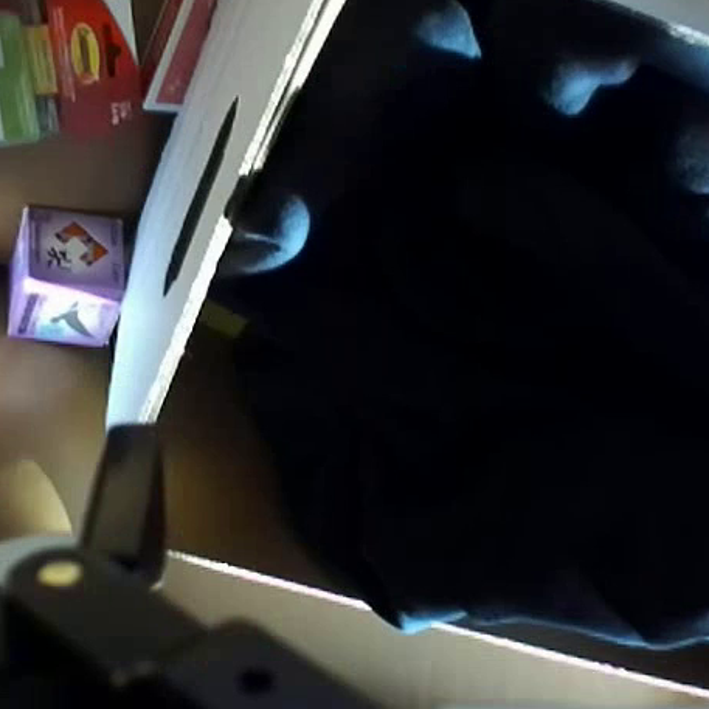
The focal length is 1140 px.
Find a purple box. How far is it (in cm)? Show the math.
Position in the image: (67, 267)
Endpoints: (59, 342), (75, 213)
Size in the image = √((75 − 59)² + (342 − 213)²) = 130 px
True size ≈ 8.2 cm
Distance from the camera = focal length × true size ÷ size in the image = 1140 × 8.2 ÷ 130 = 71.9 cm
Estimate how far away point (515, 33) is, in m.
0.454
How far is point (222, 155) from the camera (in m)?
0.476
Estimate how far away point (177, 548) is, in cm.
55.5
